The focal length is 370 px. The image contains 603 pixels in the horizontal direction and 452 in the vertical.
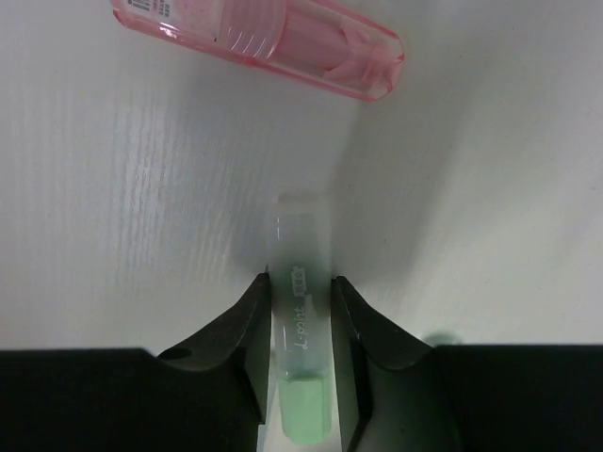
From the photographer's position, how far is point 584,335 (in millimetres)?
156

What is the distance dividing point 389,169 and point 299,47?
0.05 m

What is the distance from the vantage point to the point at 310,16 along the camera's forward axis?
0.347 ft

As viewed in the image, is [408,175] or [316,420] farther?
[316,420]

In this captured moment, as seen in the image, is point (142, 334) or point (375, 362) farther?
point (142, 334)

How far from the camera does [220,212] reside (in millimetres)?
137

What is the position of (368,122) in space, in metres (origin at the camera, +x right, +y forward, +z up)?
(0.020, 0.122, 0.036)

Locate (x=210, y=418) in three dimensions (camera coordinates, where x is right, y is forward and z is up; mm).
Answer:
(-15, 55, -28)

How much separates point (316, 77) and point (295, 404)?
0.427 feet

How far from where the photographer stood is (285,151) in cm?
12.7

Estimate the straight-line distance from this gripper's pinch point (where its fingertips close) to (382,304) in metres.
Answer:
0.03

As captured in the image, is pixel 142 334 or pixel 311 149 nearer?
pixel 311 149

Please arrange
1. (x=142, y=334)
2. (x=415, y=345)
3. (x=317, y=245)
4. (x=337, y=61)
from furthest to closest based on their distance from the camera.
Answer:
(x=142, y=334), (x=317, y=245), (x=337, y=61), (x=415, y=345)

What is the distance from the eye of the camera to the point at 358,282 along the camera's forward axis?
14.8 centimetres

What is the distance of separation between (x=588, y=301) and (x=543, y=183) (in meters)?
0.06

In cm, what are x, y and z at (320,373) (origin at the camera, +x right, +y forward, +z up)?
(0.5, 15.7, -6.1)

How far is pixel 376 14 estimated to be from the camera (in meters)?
0.11

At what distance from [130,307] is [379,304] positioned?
10.5cm

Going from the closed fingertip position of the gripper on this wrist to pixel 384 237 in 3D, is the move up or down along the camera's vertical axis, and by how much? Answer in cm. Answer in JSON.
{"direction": "up", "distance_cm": 1.9}

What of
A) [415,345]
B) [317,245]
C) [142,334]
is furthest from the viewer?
[142,334]

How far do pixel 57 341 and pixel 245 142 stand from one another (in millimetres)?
129

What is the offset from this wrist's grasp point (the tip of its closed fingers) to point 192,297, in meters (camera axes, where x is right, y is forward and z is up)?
(-0.045, 0.004, -0.006)

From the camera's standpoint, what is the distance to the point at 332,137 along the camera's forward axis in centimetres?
12.4

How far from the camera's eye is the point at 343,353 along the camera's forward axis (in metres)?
0.10

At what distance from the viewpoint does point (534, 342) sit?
6.24 inches

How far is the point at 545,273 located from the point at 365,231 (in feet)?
0.24

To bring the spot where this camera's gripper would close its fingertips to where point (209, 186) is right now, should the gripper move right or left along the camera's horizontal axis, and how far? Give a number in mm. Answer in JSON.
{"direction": "left", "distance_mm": 33}
